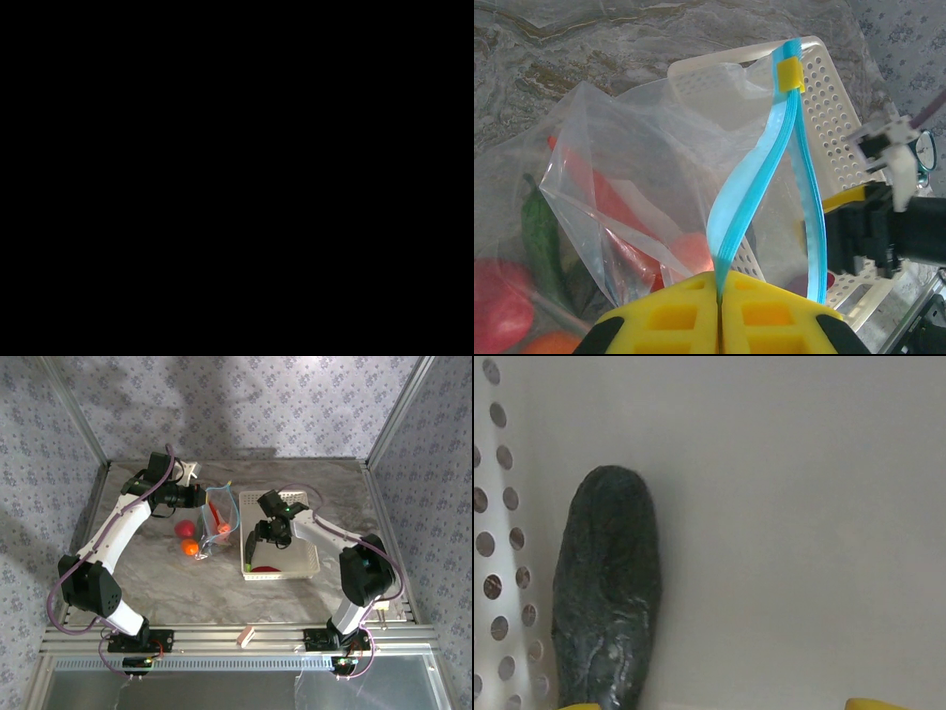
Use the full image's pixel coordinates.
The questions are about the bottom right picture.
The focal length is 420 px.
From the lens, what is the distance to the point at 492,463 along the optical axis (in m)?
0.15

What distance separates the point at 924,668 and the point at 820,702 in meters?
0.04

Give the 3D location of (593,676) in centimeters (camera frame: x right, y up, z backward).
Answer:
(-4.1, -5.1, -14.4)

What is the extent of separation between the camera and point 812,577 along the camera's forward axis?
0.503 ft

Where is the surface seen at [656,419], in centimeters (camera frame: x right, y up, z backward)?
(-2.0, 4.2, -16.0)

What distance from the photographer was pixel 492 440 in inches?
5.81

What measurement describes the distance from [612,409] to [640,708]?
0.12 metres

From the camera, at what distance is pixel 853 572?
150mm

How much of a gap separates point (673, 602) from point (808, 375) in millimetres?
97

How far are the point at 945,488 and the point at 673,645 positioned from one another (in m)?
0.12

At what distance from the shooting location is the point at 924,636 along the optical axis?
0.15 meters

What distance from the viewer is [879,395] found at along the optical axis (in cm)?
14.2

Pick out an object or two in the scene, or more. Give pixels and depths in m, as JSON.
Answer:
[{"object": "vegetable", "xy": [606, 617], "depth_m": 0.143}]

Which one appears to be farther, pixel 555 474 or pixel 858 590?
pixel 555 474

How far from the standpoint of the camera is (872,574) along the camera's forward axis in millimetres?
148

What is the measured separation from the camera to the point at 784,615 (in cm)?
15.7

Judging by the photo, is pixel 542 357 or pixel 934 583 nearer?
pixel 934 583
